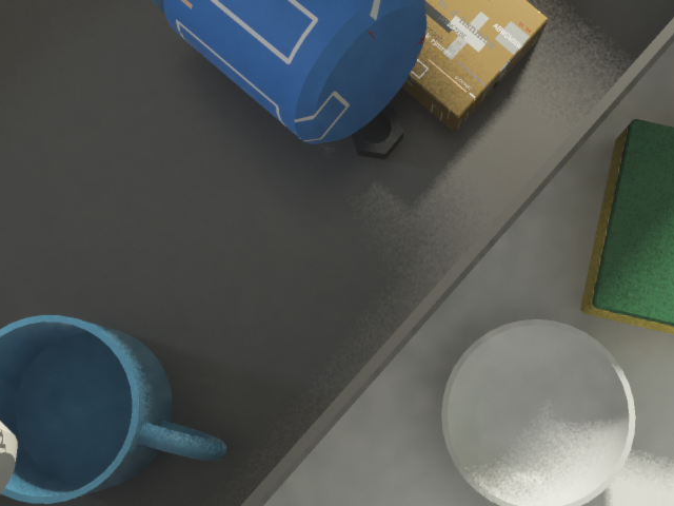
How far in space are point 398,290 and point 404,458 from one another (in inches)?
3.38

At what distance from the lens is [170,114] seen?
0.587 m

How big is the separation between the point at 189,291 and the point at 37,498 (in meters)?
0.136

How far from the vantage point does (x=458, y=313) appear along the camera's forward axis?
0.569m

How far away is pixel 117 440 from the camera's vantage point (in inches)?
22.08

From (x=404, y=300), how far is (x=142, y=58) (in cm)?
19.2

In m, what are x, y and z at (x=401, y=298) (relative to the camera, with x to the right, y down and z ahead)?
(0.034, 0.024, 0.569)

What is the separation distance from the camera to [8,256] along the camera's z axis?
1.904ft

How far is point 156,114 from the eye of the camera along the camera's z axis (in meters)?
0.587

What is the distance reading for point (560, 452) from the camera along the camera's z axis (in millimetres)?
554

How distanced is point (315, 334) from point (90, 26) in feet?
0.678

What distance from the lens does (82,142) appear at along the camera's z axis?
1.926 ft

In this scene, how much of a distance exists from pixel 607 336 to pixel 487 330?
62 millimetres

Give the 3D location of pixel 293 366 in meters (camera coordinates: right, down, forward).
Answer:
(-0.023, 0.058, 0.566)

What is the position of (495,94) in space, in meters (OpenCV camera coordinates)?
(0.084, -0.084, 0.581)

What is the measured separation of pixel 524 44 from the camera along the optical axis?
21.84 inches

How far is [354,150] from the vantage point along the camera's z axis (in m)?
0.580

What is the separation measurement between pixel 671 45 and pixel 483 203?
5.25 inches
